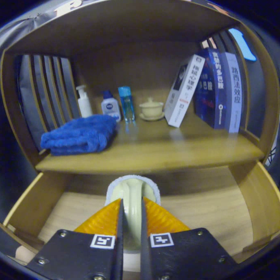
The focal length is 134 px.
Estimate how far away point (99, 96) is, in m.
0.500
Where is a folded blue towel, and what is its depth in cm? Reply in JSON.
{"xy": [80, 135], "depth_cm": 27.8}
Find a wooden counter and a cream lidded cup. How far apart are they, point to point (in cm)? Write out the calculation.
Wooden counter: at (153, 154), depth ≈ 25.7 cm
Cream lidded cup: at (151, 108), depth ≈ 39.6 cm
Gap across the image ≈ 15.7 cm
Depth gap = 39.6 − 25.7 = 13.9 cm
Distance = √(gap across the image² + depth gap²) = √(15.7² + 13.9²) = 21.0 cm
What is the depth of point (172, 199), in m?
0.289
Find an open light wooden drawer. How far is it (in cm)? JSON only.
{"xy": [231, 217], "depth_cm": 19.3}
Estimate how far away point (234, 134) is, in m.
0.273
